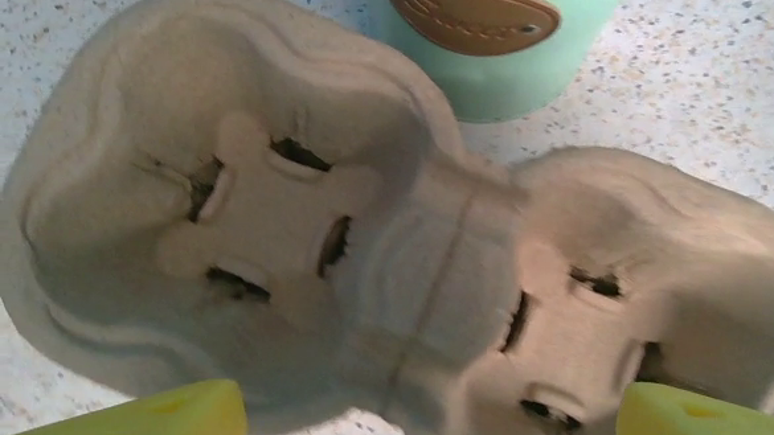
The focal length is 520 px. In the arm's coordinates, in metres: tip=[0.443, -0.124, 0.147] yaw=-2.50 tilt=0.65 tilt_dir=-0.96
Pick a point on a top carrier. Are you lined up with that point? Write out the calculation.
Top carrier: pixel (398, 261)
Going straight down, the gripper lands at: (426, 380)
Offset right in the image: about -0.007 m
Offset up in the image: about 0.030 m
Image right, in the arm's axes = (cos(yaw), sin(yaw)) = (cos(-2.50), sin(-2.50)) = (-0.801, -0.598)
Image up, in the arm's axes = (-sin(yaw), cos(yaw)) = (0.598, -0.801)
Move = offset right * image right + offset up * image up = -0.007 * (-0.801, -0.598) + 0.030 * (0.598, -0.801) = (0.024, -0.020) m
Goal = tip + move = (0.443, -0.124) + (0.024, -0.020) = (0.467, -0.144) m
Distance to move = sqrt(0.024^2 + (-0.020)^2) = 0.031 m
Lined up (within 0.02 m)? 0.031 >= 0.02, so no
